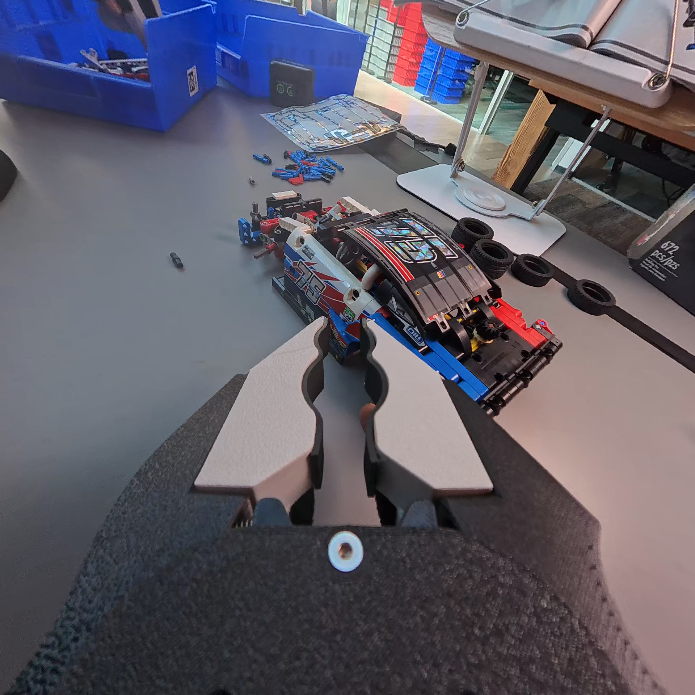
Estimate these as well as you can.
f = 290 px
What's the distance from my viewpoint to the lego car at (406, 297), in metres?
The depth is 0.169 m.
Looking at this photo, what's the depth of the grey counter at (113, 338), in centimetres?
It's about 18.9 cm away.
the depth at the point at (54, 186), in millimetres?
The depth is 273 mm.
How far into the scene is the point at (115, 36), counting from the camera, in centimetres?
49.3 cm from the camera.
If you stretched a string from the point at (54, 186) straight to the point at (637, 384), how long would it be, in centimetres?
About 55.7 cm.
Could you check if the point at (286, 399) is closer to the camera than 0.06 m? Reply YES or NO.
NO
